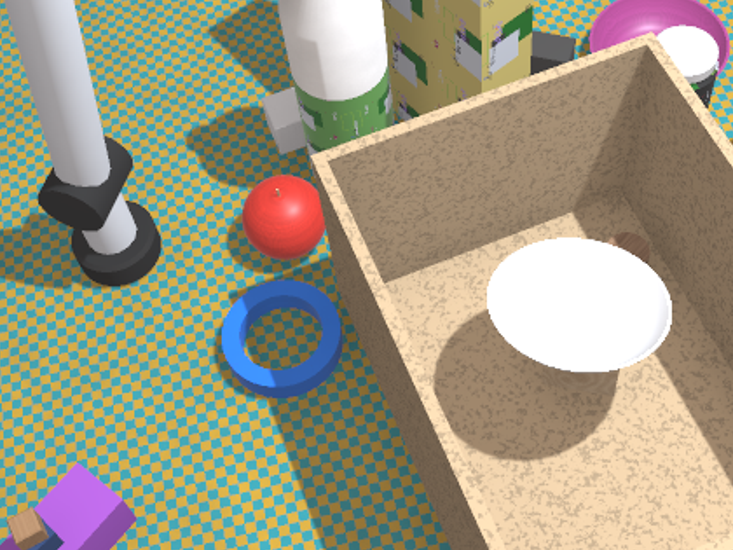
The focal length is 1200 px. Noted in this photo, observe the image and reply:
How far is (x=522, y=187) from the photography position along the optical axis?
3.540 ft

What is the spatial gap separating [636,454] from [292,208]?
14.69 inches

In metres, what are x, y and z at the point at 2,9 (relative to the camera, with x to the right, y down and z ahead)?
(-0.413, -0.301, 1.352)

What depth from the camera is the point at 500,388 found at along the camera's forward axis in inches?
41.89

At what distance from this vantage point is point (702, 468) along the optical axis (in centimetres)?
101.2

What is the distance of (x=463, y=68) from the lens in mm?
1041

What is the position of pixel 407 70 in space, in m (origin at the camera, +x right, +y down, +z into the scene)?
(0.039, -0.196, 1.141)

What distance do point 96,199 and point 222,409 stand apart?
0.712 ft

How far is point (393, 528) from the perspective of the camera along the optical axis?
39.85 inches

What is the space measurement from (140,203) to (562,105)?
1.466 ft

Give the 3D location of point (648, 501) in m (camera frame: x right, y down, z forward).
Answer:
(0.234, 0.188, 1.002)

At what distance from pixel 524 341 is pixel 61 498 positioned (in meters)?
0.402

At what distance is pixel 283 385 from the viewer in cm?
106.0

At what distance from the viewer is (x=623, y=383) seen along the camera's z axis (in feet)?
3.466

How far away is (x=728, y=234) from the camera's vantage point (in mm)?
955

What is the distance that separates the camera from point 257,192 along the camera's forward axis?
111.1 cm
